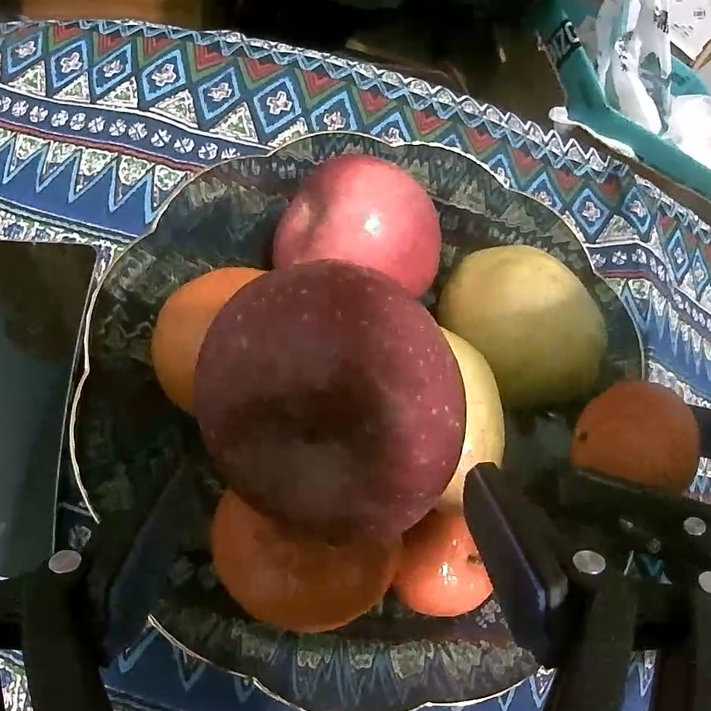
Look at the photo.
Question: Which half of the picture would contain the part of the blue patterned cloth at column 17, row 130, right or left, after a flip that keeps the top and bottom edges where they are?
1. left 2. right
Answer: 2.

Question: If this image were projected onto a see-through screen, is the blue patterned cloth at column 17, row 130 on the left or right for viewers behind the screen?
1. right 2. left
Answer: 1.

